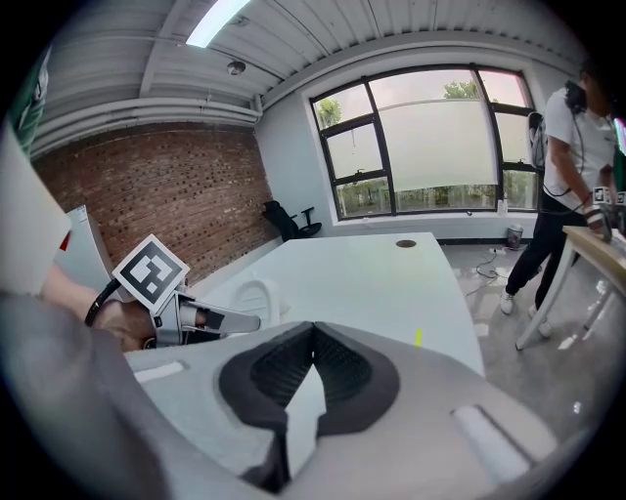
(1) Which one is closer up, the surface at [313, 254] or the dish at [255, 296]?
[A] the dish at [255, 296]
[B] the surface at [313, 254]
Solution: [A]
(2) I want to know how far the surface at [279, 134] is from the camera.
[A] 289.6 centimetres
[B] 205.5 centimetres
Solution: [B]
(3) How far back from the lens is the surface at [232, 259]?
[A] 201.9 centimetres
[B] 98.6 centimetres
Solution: [A]
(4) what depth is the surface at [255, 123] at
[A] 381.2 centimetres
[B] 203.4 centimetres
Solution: [B]
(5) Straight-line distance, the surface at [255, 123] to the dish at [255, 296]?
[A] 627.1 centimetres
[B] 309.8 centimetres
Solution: [B]
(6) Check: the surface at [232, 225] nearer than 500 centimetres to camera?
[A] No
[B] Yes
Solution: [B]
